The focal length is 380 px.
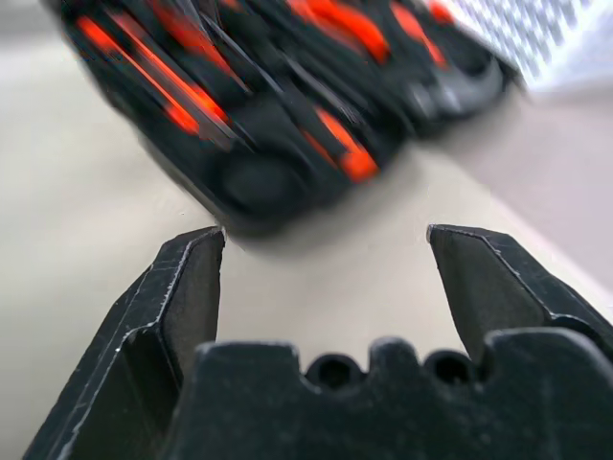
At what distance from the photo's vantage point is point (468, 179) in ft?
0.914

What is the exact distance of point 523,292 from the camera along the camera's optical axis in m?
0.065

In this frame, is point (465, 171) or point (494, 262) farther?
point (465, 171)

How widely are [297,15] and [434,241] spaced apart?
25.9cm

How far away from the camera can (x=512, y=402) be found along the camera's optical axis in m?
0.051

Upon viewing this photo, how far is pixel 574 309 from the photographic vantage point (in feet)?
0.198

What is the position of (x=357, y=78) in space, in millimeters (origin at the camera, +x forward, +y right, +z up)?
(276, 41, 109)

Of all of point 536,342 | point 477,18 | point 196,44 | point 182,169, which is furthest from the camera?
point 477,18

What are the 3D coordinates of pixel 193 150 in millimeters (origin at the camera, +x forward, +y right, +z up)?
(214, -61, 44)

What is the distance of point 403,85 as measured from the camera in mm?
282

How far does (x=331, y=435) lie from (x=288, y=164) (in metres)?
0.188

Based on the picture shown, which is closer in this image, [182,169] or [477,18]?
[182,169]

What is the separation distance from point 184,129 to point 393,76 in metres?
0.164

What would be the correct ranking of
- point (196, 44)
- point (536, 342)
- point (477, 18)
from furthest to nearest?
point (477, 18)
point (196, 44)
point (536, 342)

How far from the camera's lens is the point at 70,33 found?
242mm

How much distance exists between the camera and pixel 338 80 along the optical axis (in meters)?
0.277

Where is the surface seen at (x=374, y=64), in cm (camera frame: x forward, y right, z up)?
(28.9, 5.5, 12.5)

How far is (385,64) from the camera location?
292mm

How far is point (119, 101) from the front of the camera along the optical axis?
0.231 metres

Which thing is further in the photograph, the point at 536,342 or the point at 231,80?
the point at 231,80

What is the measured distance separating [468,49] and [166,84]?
0.823 feet

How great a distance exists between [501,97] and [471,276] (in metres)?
0.290

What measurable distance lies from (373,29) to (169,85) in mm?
172
